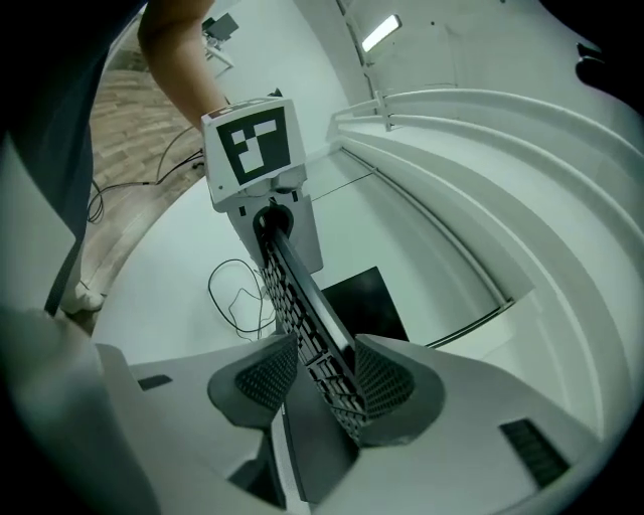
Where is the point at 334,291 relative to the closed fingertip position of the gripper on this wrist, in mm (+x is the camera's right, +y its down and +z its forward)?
(42, 35, 327)

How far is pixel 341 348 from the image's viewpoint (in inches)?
4.45

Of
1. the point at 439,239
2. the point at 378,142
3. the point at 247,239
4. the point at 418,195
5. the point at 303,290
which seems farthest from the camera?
the point at 378,142

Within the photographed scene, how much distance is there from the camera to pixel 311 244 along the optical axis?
848 mm

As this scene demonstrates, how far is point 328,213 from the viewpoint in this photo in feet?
4.729

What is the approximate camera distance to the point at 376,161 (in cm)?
154.7

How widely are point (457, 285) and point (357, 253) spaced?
62.4 centimetres

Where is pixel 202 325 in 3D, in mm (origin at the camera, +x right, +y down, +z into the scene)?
(-323, 175, 331)

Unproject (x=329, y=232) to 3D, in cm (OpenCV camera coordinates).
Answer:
(6.1, -23.6, 126.5)

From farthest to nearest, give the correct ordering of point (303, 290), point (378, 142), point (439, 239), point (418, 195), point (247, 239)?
point (378, 142)
point (418, 195)
point (439, 239)
point (247, 239)
point (303, 290)

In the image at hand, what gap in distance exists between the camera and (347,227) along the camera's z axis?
3.981 ft

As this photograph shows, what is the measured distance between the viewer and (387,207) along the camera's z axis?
3.814 ft

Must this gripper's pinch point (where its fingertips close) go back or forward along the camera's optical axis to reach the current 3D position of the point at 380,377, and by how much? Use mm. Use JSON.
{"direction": "back", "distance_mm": 29}

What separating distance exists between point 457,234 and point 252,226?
1.076 metres

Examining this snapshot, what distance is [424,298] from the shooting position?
67.5 centimetres

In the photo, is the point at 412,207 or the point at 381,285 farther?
the point at 412,207

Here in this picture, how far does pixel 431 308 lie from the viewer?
63.2 cm

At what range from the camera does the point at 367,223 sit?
3.763 ft

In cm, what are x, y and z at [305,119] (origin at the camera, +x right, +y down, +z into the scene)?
(-35.8, -300.3, 252.0)

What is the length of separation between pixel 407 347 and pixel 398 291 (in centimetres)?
77.9

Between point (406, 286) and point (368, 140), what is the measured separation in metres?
1.898

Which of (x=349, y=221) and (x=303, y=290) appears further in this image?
(x=349, y=221)

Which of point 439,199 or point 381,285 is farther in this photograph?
point 439,199

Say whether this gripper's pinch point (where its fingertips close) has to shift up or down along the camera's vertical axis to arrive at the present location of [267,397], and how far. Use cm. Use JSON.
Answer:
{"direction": "down", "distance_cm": 3.3}

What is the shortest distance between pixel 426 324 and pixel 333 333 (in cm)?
72.1

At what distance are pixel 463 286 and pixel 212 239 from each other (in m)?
1.139

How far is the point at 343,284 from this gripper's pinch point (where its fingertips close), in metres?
0.333
